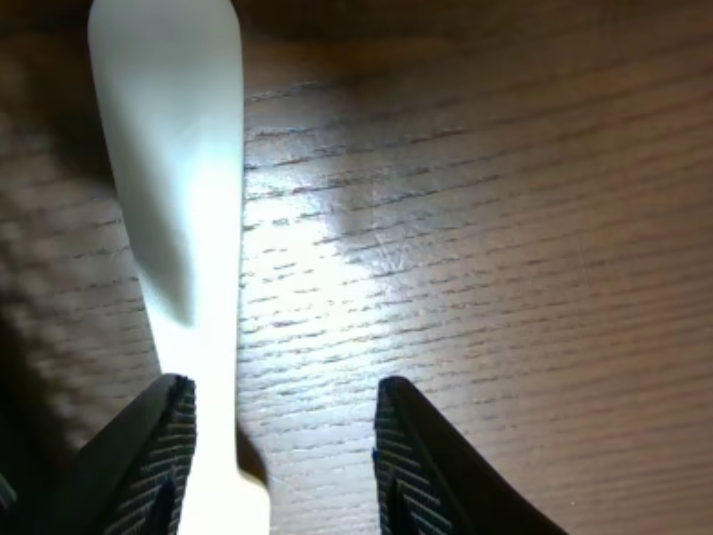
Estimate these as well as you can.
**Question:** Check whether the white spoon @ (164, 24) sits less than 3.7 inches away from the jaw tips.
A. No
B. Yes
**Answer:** B

